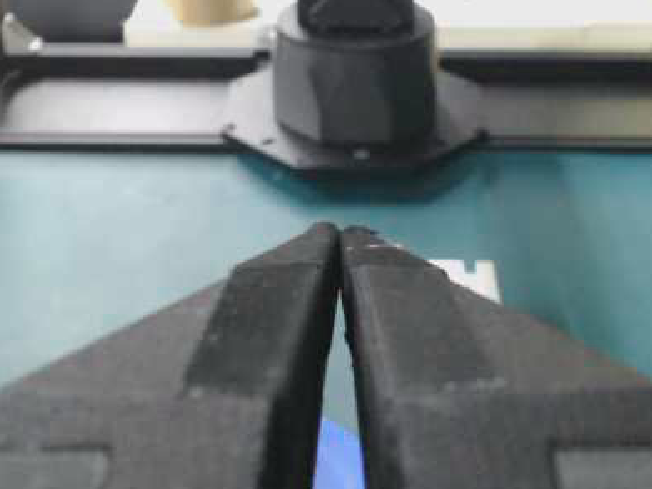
Operator: What depth does the camera see the point at (651, 27) at in m? Return JSON.
Robot: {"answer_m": 1.153}
Operator: If I drew a straight line from the point at (250, 291) to the point at (651, 27), how long would it be in m? Return JSON.
Robot: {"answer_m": 1.119}
Operator: Estimate depth: the point at (250, 291). Report lengths in m. Return JSON.
Robot: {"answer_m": 0.121}
